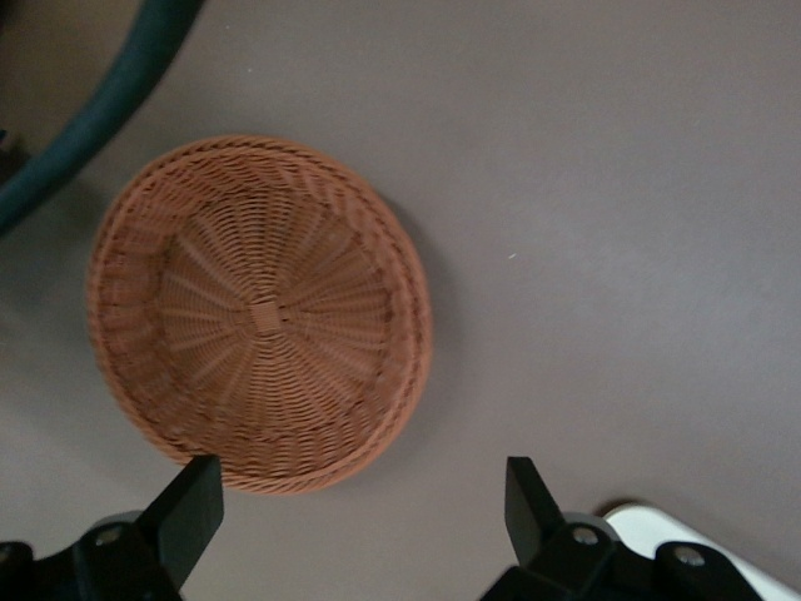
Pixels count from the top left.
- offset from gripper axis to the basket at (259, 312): 11 cm to the left, 0 cm up
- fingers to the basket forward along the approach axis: 26 cm
